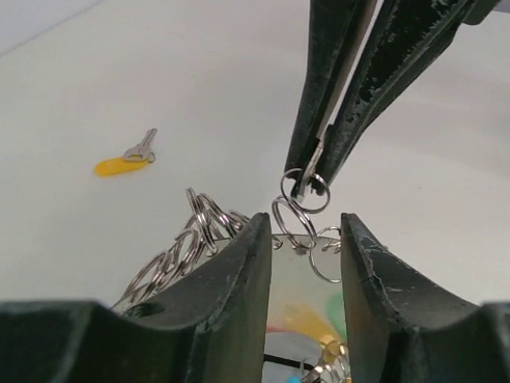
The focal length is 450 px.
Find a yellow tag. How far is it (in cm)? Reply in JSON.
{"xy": [114, 166], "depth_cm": 40.5}
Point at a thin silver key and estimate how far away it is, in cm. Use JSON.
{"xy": [138, 153], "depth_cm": 41.6}
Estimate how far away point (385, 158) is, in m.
0.406
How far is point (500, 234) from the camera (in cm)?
34.0
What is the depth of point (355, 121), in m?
0.130
